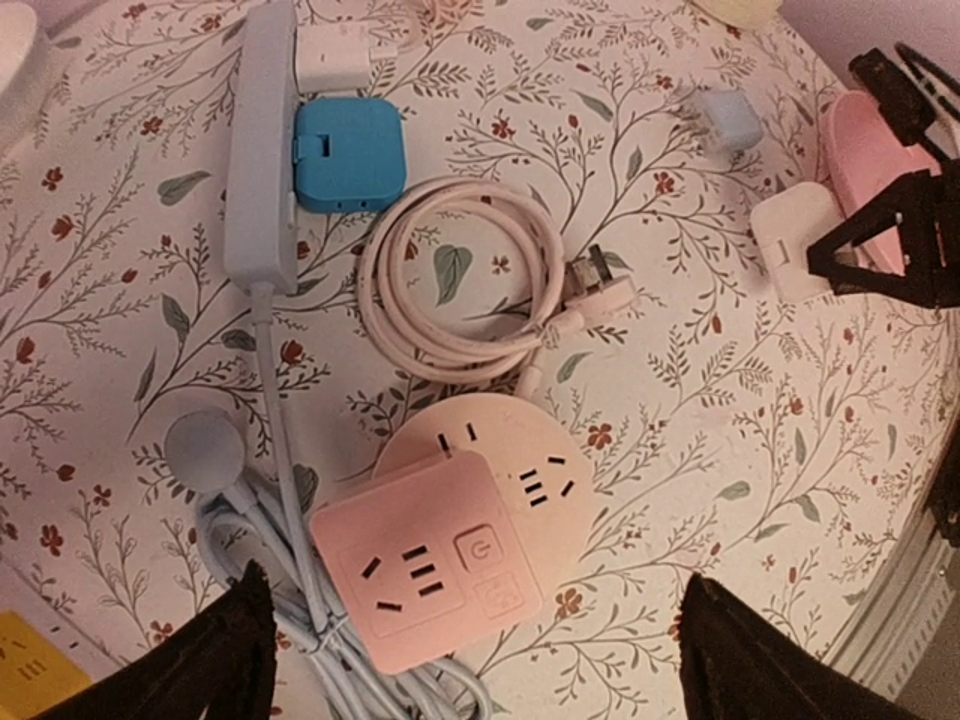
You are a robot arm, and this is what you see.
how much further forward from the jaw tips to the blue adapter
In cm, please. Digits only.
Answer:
20.4
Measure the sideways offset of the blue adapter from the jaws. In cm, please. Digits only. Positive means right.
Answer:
-6.7
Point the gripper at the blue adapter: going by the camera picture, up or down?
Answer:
up
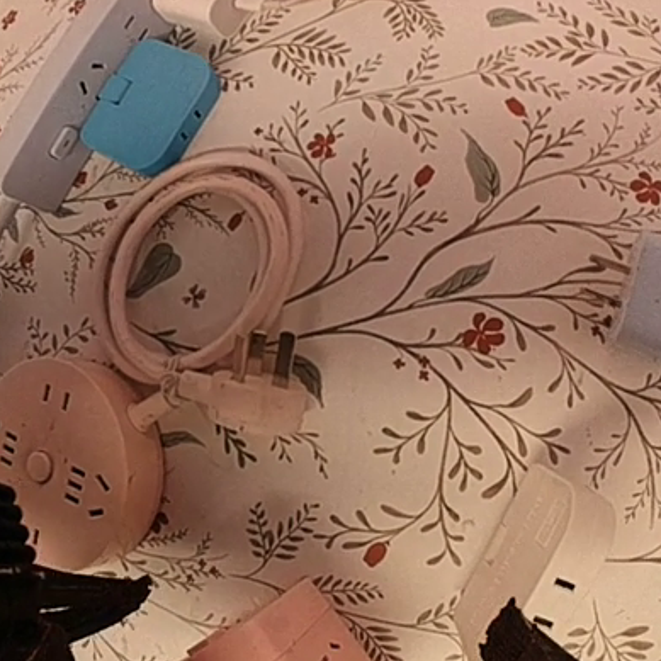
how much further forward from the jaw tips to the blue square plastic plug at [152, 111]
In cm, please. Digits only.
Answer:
21.9
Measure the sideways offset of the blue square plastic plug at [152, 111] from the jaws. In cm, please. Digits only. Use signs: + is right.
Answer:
-5.8
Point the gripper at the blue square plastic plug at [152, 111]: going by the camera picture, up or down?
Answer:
up
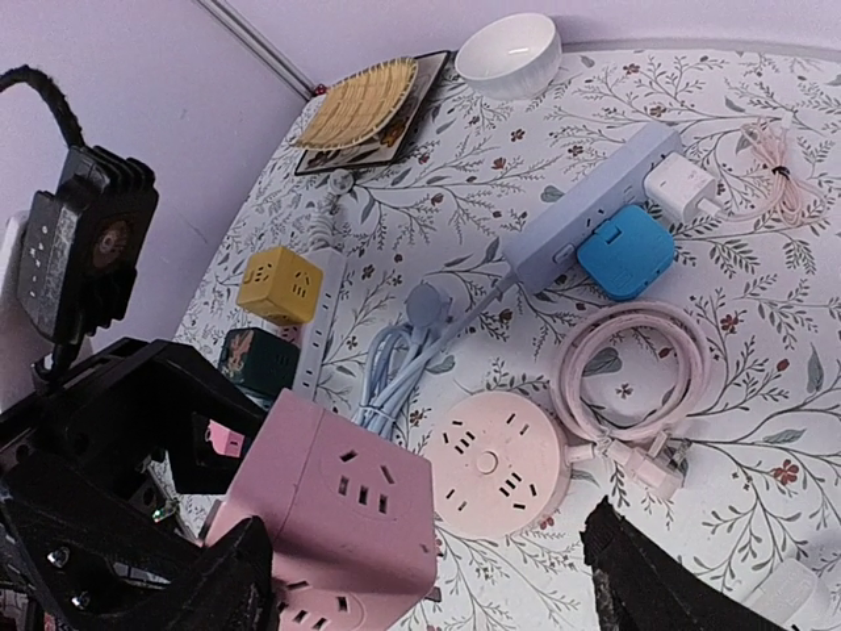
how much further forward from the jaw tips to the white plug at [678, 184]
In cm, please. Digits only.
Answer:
23.3
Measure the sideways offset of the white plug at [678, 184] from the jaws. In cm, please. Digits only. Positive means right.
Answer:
+18.7
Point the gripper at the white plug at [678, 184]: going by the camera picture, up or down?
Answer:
up
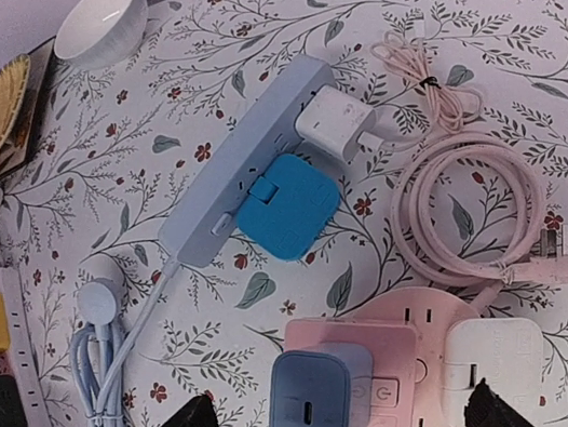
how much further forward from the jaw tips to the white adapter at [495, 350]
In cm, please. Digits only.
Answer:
7.3
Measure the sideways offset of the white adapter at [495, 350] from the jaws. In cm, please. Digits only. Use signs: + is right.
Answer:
+8.5
